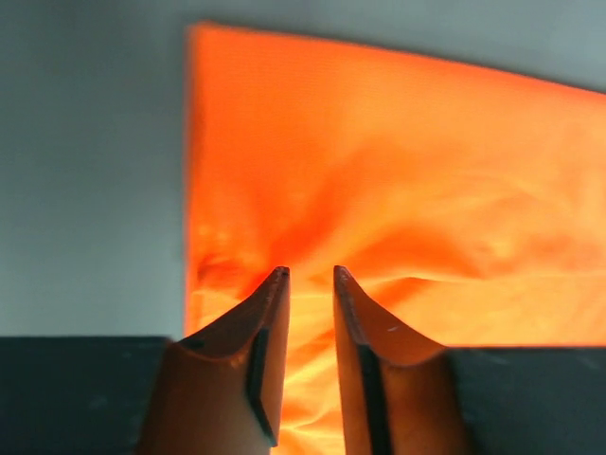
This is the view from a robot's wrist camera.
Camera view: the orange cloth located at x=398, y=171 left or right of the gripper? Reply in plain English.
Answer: right
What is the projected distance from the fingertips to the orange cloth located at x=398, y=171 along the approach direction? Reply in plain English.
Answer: It's 5.7 cm.
